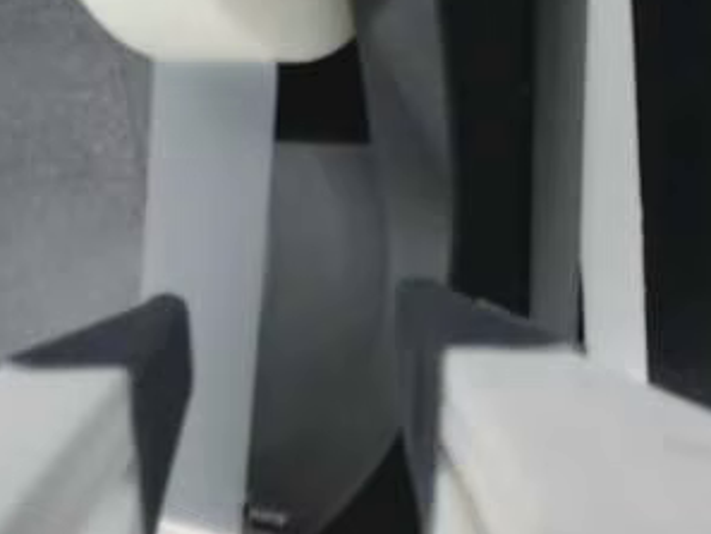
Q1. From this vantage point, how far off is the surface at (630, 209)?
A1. Approx. 8.7 inches

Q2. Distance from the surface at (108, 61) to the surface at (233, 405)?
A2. Approx. 4.0 inches

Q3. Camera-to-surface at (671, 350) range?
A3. Approx. 8.8 inches

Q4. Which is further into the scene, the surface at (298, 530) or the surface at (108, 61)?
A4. The surface at (108, 61)

